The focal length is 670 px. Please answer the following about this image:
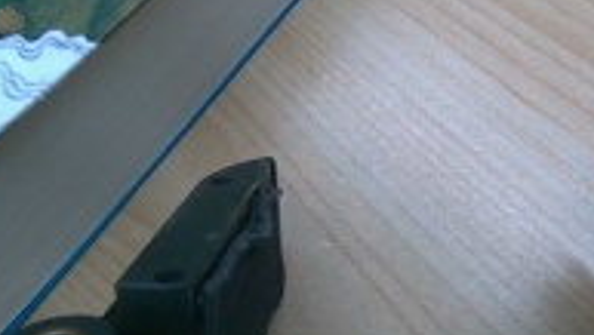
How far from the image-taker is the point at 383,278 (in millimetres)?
110

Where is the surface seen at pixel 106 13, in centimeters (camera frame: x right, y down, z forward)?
(-2.4, -2.0, 9.2)

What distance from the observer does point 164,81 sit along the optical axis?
11.0 centimetres

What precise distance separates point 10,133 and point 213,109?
0.145ft

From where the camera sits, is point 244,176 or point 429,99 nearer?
point 244,176

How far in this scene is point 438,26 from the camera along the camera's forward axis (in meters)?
0.13

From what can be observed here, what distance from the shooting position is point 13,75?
88 mm

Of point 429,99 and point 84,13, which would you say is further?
point 429,99

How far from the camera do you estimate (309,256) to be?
0.369ft

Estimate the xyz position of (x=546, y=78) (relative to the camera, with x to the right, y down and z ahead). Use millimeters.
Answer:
(49, -18, 127)

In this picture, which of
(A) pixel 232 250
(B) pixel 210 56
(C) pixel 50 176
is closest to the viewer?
(A) pixel 232 250

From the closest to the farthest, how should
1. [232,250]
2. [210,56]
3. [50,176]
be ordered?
[232,250], [50,176], [210,56]

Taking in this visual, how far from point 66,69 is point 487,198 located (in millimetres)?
70

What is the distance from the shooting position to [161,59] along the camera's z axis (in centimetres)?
10.6

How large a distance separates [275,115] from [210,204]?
0.04 meters

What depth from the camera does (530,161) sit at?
4.68 inches

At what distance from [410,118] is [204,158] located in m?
0.04

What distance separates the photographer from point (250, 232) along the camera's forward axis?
3.24 inches

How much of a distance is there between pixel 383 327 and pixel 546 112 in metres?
0.05

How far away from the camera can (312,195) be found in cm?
11.7

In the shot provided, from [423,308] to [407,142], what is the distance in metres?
0.03

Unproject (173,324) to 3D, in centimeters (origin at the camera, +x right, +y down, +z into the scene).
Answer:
(-1.1, 1.5, 6.7)

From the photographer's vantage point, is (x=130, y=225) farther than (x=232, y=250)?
Yes
